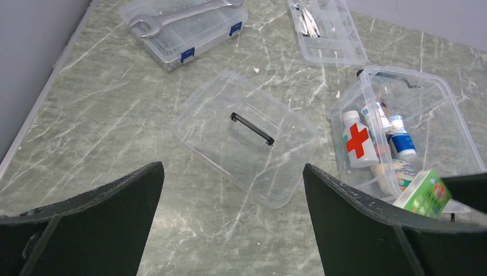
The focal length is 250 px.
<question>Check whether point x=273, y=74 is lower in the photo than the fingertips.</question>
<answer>No.</answer>
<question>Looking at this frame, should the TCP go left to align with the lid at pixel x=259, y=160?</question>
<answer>No.</answer>
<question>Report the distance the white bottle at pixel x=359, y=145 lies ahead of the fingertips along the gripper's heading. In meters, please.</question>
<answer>Around 0.166 m.</answer>
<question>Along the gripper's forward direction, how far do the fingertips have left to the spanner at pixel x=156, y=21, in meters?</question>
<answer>Around 0.336 m.</answer>
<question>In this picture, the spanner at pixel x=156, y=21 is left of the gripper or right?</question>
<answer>Left.</answer>
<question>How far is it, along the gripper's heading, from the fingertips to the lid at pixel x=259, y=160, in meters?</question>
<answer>Around 0.153 m.</answer>
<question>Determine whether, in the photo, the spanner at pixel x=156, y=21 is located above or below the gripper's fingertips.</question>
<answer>Above.</answer>
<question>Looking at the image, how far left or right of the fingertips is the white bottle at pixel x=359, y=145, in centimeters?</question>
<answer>Right: 19.2 cm.</answer>
